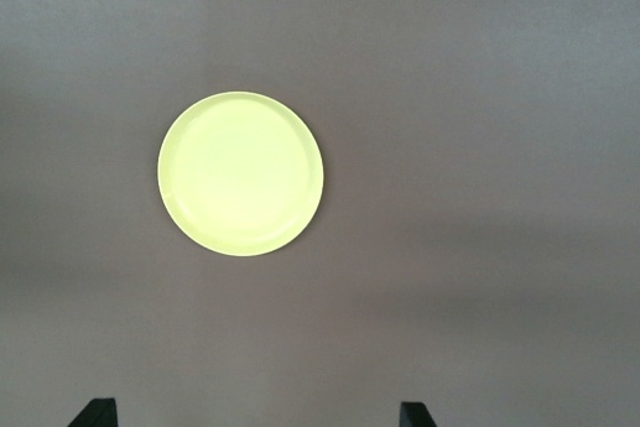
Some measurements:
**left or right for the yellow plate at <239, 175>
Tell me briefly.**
Left for the yellow plate at <239, 175>.

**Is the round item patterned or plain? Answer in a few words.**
Plain, with a raised rim

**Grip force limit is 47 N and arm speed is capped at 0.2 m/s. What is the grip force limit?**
47 N

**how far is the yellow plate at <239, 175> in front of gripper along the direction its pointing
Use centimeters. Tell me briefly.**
Roughly 39.9 centimeters ahead of the tips.

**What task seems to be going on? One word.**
Grasping

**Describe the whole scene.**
A round, pale yellow-green plate lies on a plain gray-brown surface, left of center and toward the top. Two dark gripper tips show at the bottom edge. Nothing else is on the surface.

